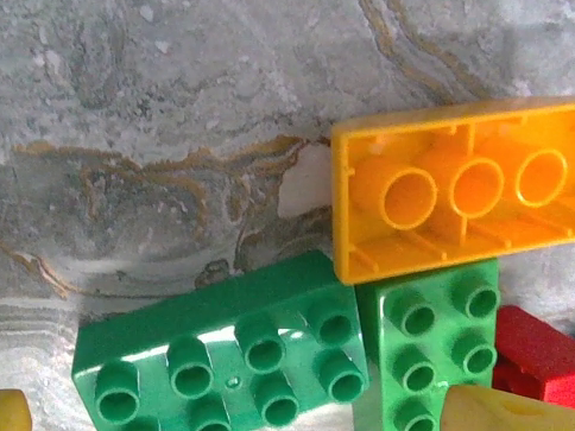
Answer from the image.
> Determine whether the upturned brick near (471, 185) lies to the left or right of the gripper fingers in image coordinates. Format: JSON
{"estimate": "right"}
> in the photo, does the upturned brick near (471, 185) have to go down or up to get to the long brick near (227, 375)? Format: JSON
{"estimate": "down"}
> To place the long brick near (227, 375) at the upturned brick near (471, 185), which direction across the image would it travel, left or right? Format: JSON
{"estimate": "right"}
